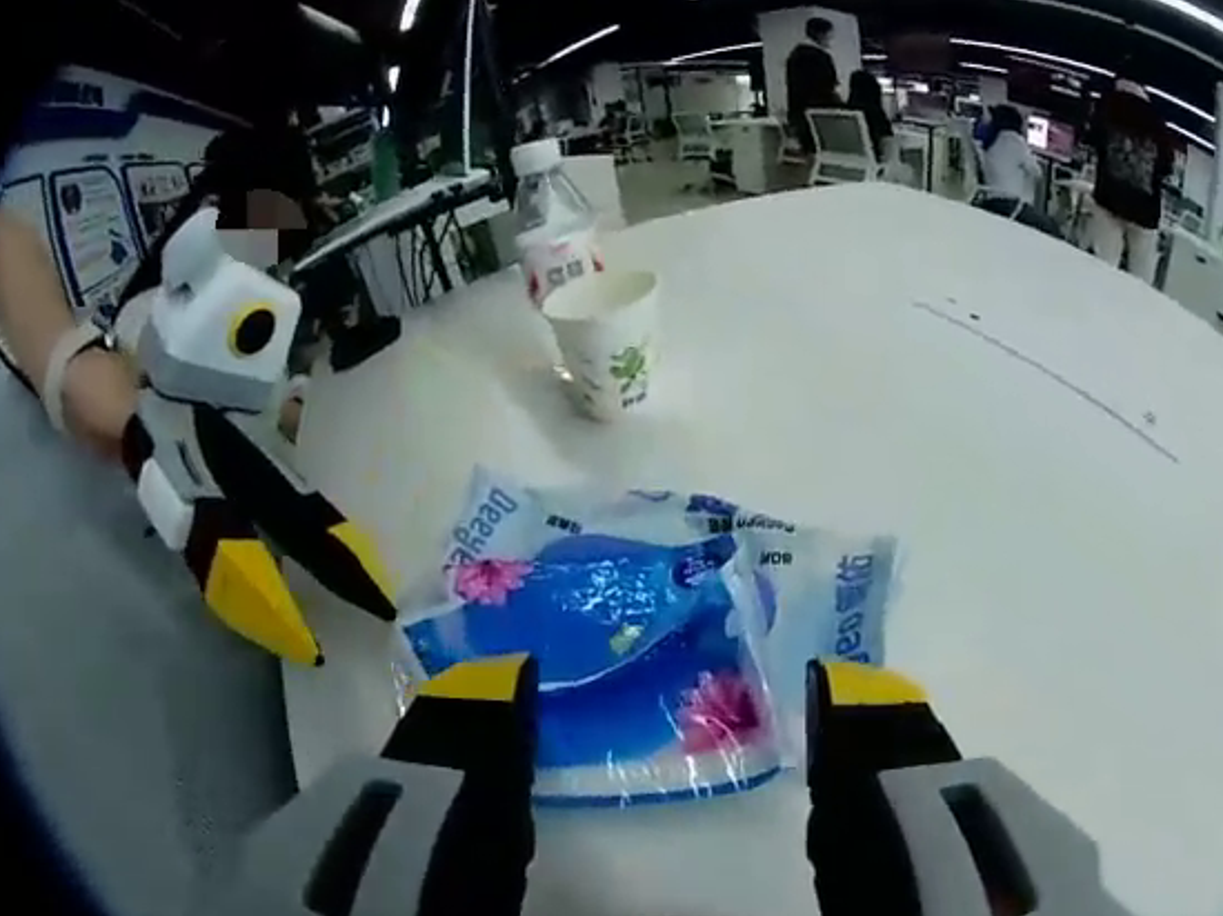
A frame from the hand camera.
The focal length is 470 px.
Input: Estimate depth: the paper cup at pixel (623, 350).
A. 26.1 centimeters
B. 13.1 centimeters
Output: A
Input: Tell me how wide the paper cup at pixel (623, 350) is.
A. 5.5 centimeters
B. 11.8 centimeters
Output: A
